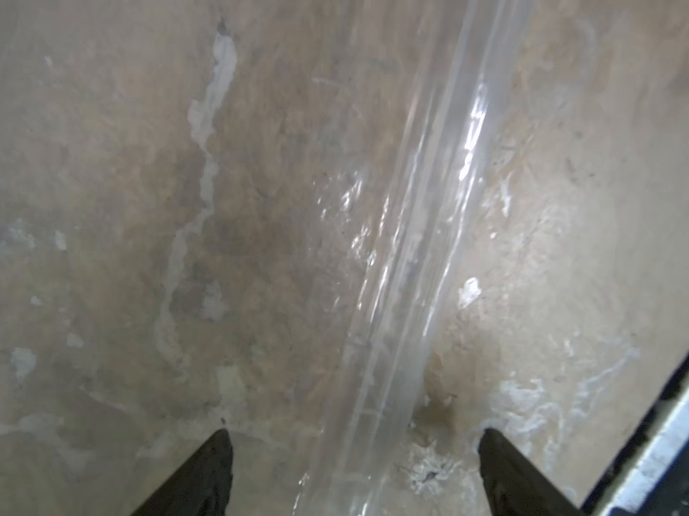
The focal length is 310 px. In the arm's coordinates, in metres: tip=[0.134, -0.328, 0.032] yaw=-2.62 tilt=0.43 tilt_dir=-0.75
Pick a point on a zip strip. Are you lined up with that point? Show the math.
Zip strip: at (438, 191)
Going straight down, the gripper lands at: (368, 410)
Gap right in the image: about 0.025 m
Gap up in the image: about 0.076 m
Image right, in the arm's axes = (cos(yaw), sin(yaw)) = (cos(-2.62), sin(-2.62)) = (-0.867, -0.498)
Image up, in the arm's axes = (-sin(yaw), cos(yaw)) = (0.498, -0.867)
Move = gap right * image right + gap up * image up = 0.025 * (-0.867, -0.498) + 0.076 * (0.498, -0.867) = (0.016, -0.078) m
Target = tip + move = (0.134, -0.328) + (0.016, -0.078) = (0.150, -0.406) m
Length of the move = sqrt(0.016^2 + (-0.078)^2) = 0.080 m
Lined up (within 0.02 m)? 0.080 >= 0.02, so no
